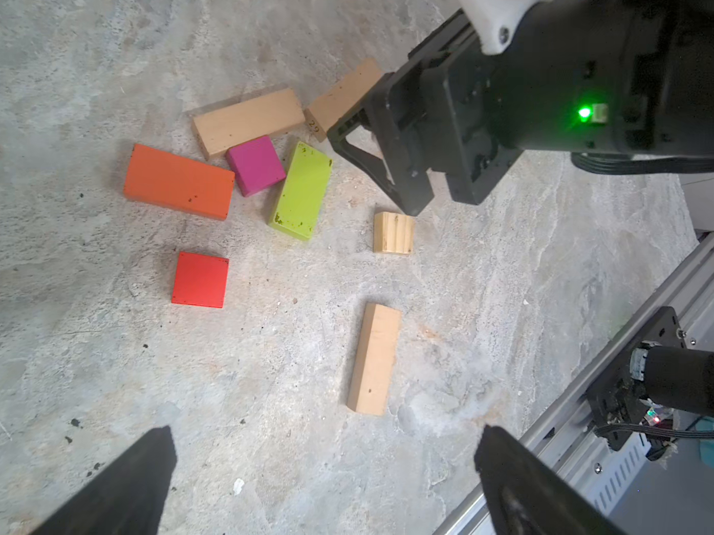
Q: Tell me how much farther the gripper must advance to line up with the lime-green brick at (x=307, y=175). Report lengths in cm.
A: Roughly 18.2 centimetres
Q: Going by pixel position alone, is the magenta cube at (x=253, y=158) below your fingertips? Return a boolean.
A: False
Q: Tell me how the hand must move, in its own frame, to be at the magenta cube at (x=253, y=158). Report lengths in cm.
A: 4.6 centimetres to the left; 3.4 centimetres up; 17.2 centimetres forward
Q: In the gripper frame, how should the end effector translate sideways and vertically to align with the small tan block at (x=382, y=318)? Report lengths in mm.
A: 46 millimetres to the right; 75 millimetres down
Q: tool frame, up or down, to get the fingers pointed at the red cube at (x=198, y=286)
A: Down
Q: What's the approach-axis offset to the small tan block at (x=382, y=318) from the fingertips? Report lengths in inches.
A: Roughly 5.9 inches
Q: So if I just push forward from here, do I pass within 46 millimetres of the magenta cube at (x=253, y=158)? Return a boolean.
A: False
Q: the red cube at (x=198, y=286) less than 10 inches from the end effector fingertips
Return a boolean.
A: True
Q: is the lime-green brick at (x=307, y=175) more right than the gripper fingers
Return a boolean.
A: False
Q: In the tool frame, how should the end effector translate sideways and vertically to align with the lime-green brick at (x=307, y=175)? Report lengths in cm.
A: 1.0 centimetres to the left; 2.1 centimetres up
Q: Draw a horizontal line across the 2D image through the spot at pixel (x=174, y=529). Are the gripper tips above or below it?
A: Above
